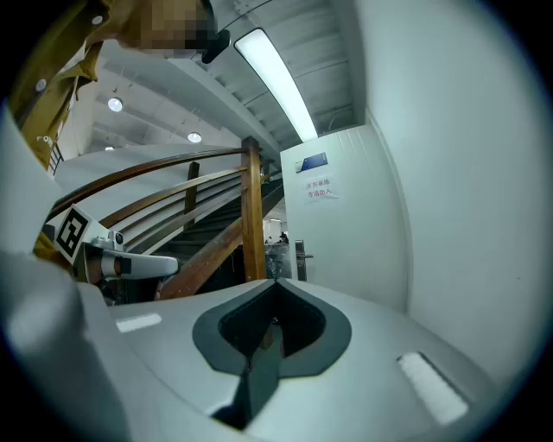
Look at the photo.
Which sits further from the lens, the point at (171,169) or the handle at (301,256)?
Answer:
point at (171,169)
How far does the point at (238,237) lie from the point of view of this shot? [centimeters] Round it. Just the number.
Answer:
121
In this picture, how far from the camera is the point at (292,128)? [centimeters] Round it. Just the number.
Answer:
155
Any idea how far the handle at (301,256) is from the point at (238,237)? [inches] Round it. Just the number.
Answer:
24
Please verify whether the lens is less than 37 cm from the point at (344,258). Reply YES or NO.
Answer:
NO.
